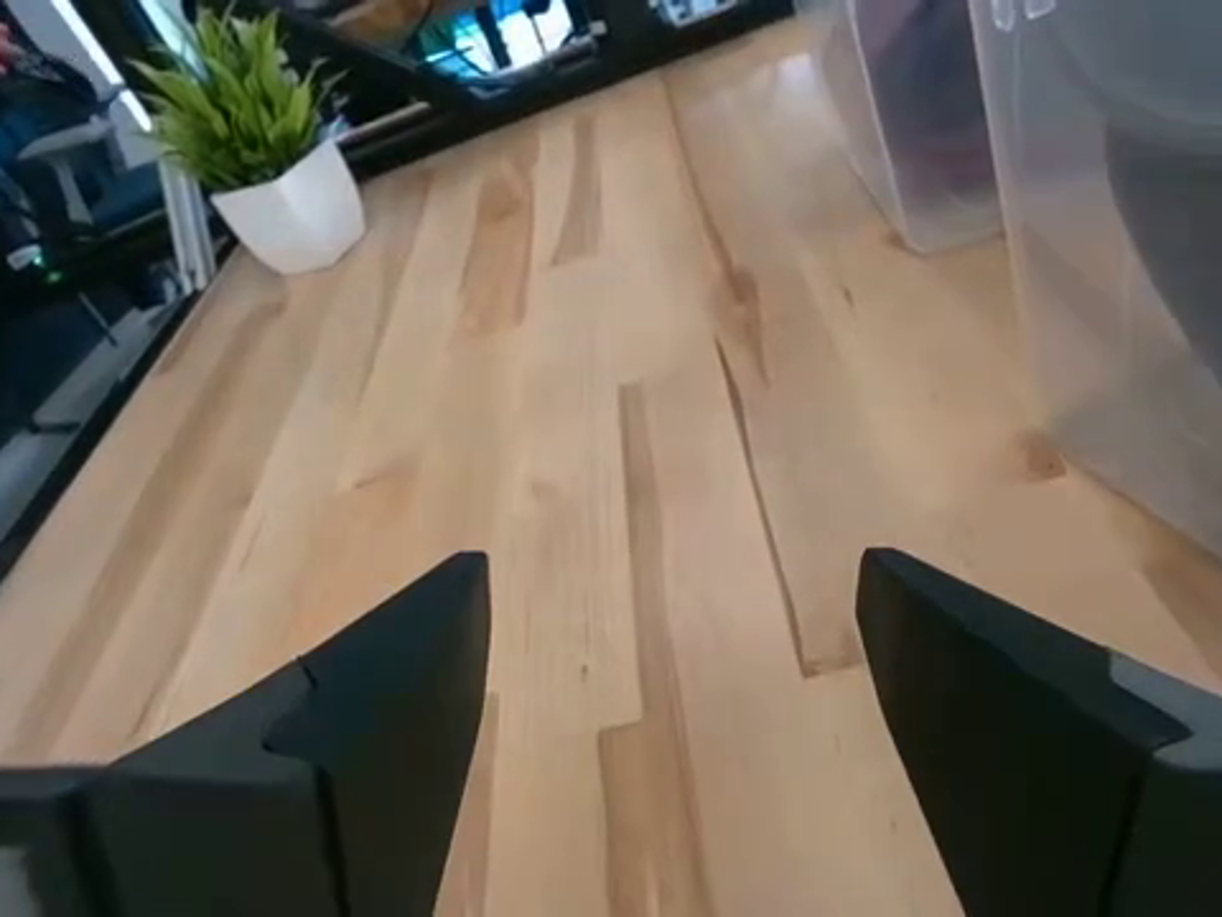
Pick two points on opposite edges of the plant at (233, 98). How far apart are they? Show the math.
True size ≈ 9.6 cm
Edge pixels: (163, 149), (285, 62)
Size in the image = sqrt((285 - 163)^2 + (149 - 62)^2) = 150 px
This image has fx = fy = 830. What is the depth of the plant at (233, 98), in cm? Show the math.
Distance = focal length * true size / size in the image = 830 * 9.6 / 150 = 53.1 cm
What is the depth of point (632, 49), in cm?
64.0
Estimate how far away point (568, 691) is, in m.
0.234
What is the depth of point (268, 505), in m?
0.361
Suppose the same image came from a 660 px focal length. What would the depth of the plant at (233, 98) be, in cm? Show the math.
Distance = focal length * true size / size in the image = 660 * 9.6 / 150 = 42.2 cm
